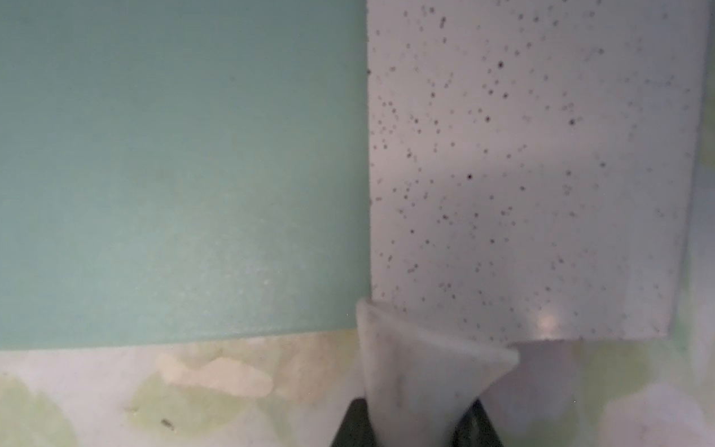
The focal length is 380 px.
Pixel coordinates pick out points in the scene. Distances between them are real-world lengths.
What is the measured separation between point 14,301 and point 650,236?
15.1 cm

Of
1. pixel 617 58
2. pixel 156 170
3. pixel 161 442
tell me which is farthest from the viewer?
pixel 161 442

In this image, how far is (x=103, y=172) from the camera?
9.3cm

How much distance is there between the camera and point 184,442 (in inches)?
4.40

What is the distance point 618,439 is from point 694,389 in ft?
0.07

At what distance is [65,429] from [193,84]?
94 millimetres

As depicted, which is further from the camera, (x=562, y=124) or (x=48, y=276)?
(x=48, y=276)

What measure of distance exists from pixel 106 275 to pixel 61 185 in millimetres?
22

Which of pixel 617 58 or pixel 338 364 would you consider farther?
pixel 338 364

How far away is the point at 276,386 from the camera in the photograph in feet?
0.34

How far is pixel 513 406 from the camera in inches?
3.84

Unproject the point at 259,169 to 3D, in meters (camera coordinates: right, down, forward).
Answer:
(-0.022, -0.012, 0.089)

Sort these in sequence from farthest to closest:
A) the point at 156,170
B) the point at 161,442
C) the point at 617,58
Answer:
the point at 161,442 > the point at 156,170 > the point at 617,58

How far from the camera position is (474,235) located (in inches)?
3.24

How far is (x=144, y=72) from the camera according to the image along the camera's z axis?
86 mm

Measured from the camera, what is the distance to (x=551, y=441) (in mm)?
99

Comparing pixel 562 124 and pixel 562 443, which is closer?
pixel 562 124

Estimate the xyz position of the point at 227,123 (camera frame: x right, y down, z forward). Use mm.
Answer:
(-28, -21, 87)

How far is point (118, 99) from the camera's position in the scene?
8.8 centimetres

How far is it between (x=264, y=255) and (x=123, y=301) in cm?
3.7

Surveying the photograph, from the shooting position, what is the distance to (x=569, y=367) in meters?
0.09

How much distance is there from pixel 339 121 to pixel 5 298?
0.301ft

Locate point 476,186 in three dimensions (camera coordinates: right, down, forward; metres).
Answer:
(0.026, -0.008, 0.081)
